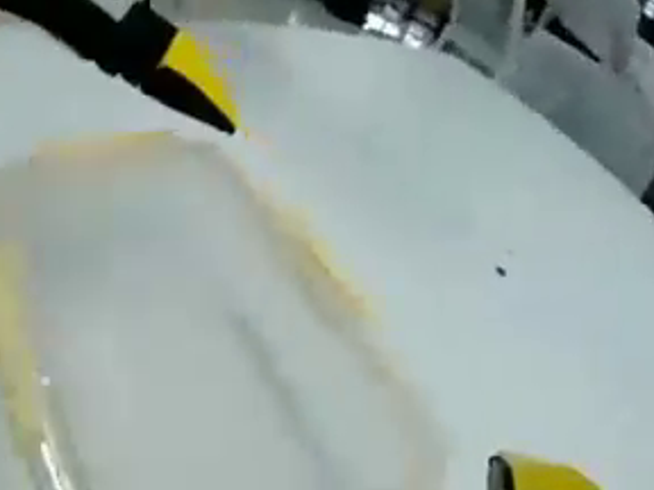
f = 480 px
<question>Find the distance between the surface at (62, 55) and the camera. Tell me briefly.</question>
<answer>Depth: 393 mm.</answer>
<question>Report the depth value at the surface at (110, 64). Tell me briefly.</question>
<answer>Estimated at 161 mm.</answer>
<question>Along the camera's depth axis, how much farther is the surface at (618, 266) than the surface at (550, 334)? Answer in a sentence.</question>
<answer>That's about 156 mm.</answer>
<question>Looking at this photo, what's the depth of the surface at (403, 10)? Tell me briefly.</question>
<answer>About 4481 mm from the camera.</answer>
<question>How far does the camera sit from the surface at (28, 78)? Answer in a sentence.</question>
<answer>I'd estimate 340 mm.</answer>
